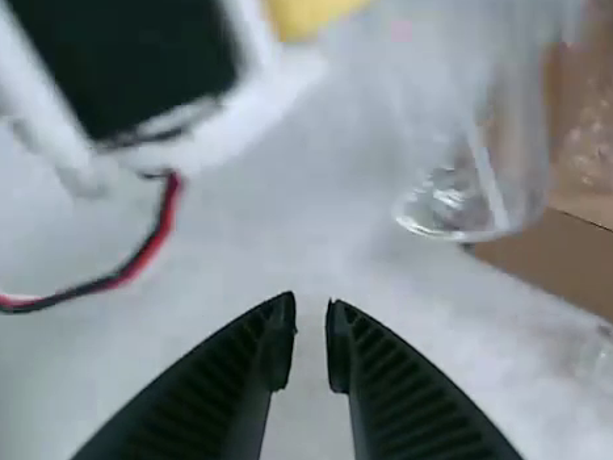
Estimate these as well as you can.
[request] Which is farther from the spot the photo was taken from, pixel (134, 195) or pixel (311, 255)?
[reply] Pixel (134, 195)
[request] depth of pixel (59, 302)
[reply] 12.0 inches
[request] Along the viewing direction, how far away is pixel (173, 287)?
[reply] 11.5 inches
